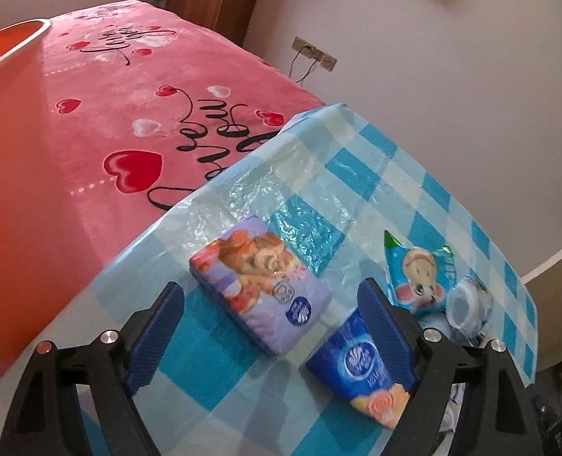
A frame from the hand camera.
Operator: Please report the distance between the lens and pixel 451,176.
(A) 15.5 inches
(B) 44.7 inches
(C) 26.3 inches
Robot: B
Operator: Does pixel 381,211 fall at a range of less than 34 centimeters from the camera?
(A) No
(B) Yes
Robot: B
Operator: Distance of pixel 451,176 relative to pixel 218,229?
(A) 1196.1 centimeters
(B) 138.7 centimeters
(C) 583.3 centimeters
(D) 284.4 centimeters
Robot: B
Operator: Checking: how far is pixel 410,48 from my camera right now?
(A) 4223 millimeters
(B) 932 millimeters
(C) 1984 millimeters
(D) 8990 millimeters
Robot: B
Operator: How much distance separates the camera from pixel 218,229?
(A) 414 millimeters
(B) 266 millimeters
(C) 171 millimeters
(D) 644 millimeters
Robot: C
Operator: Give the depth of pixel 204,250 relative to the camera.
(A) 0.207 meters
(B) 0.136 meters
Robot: B
